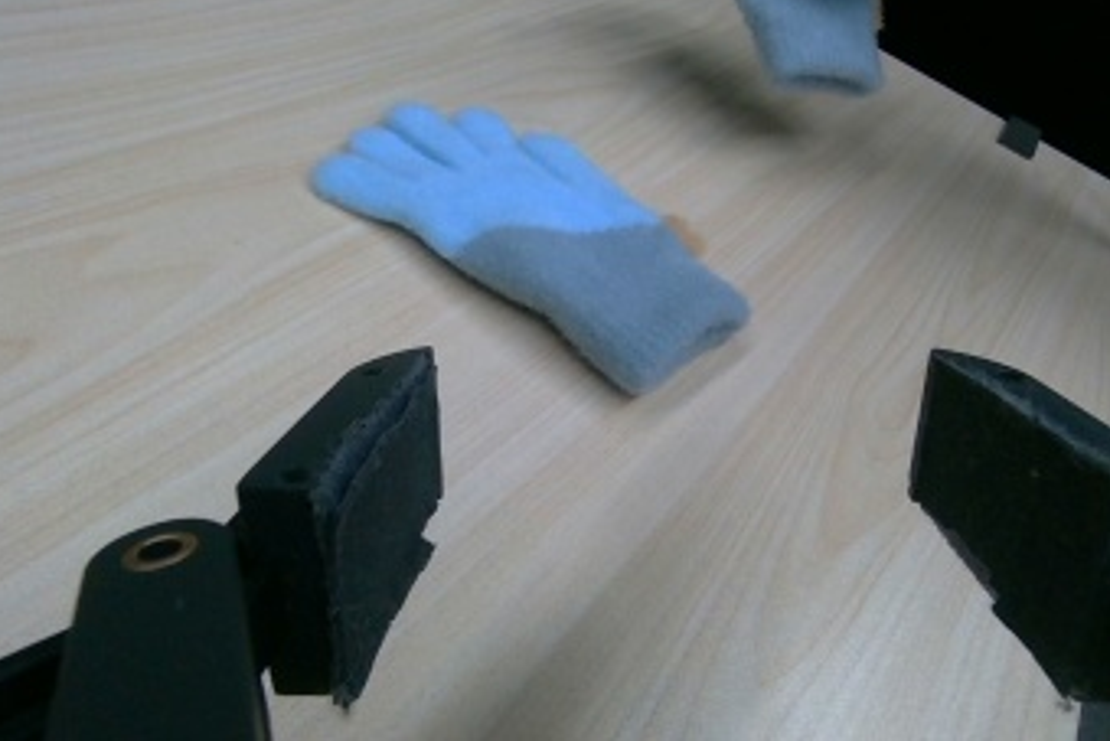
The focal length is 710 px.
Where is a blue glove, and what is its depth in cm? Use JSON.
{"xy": [504, 197], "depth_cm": 21.8}
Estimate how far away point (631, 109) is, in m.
0.299
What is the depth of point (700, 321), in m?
0.198
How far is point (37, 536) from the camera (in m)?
0.131
